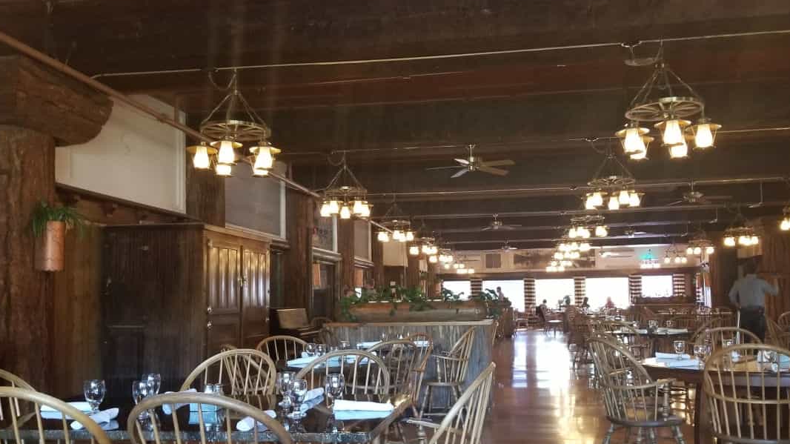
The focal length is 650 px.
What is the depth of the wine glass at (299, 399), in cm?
252.3
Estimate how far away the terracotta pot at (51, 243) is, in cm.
508.6
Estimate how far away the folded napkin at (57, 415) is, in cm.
277.3
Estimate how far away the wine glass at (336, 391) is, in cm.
281.2
